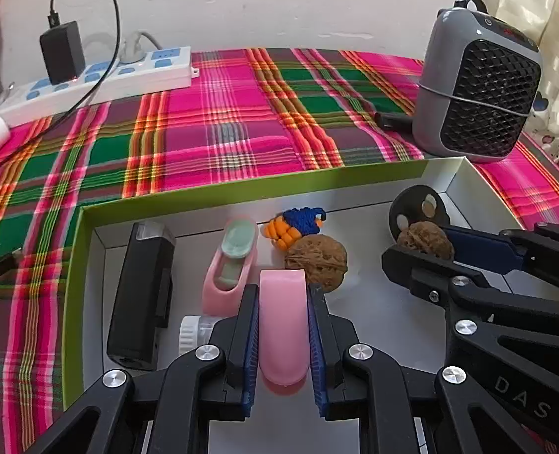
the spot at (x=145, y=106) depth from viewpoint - 258 millimeters.
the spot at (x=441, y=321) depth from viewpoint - 142 millimeters.
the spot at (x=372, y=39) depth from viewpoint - 455 millimeters.
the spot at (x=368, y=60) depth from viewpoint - 388 millimeters.
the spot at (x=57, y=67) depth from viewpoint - 235 millimeters.
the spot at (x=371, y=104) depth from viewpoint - 289 millimeters.
